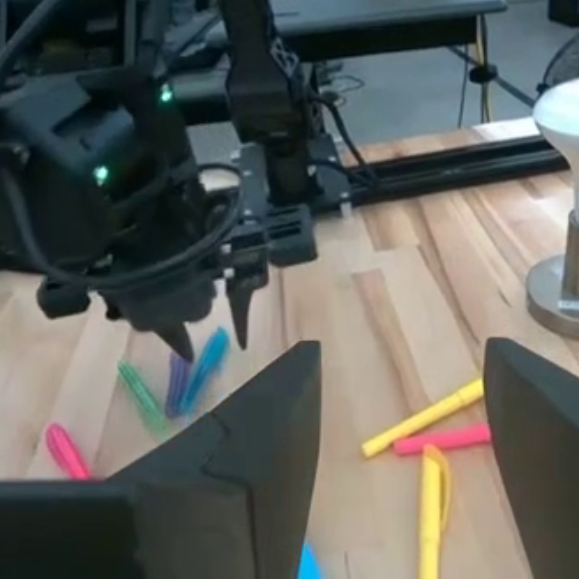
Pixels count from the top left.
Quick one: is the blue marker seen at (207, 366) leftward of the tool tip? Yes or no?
yes
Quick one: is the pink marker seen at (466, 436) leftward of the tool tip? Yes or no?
no
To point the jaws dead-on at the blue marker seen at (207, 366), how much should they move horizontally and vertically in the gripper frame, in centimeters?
left 12.6; down 17.7
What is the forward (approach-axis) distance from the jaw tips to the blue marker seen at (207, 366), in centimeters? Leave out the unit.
29.7
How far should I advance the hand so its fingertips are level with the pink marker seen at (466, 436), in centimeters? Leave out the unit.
20.2
